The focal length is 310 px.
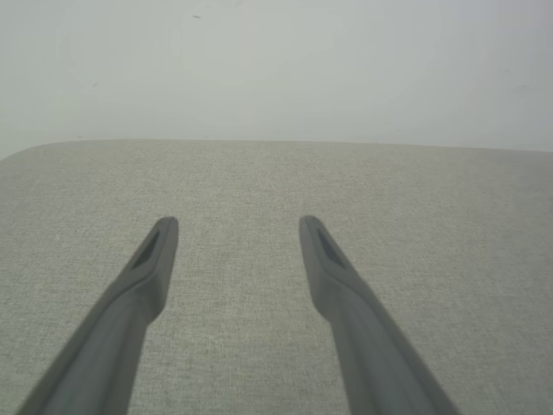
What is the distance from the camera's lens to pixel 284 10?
52.5cm

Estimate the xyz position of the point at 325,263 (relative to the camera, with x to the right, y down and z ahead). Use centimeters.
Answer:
(1.3, 1.5, 8.4)

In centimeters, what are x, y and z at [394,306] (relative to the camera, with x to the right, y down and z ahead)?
(8.4, 7.1, 22.8)

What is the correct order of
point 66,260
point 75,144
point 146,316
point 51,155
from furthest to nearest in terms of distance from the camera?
point 75,144 → point 51,155 → point 66,260 → point 146,316

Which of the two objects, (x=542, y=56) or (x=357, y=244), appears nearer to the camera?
(x=357, y=244)

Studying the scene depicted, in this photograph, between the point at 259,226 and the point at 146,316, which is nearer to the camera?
the point at 146,316

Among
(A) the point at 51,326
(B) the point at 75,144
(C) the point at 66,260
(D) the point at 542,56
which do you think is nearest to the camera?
(A) the point at 51,326

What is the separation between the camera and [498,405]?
0.182 meters

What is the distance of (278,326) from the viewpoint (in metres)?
0.207

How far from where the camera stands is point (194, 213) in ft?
0.970

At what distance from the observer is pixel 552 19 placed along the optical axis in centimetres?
55.9

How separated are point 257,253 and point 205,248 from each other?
44 mm

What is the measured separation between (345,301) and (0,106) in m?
0.828

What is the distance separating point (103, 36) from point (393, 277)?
2.023ft

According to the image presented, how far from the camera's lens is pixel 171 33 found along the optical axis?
53.2 centimetres

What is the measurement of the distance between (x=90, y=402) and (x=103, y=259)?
0.700ft

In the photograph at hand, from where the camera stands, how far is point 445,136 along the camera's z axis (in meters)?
0.677

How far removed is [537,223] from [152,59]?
2.035ft

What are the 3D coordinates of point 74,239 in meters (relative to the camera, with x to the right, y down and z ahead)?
(-0.177, 0.028, 0.254)

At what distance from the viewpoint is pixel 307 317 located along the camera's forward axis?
215 mm

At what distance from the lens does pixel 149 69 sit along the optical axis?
56.5 centimetres

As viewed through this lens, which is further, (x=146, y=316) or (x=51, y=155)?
(x=51, y=155)

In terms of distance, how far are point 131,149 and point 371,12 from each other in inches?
18.32
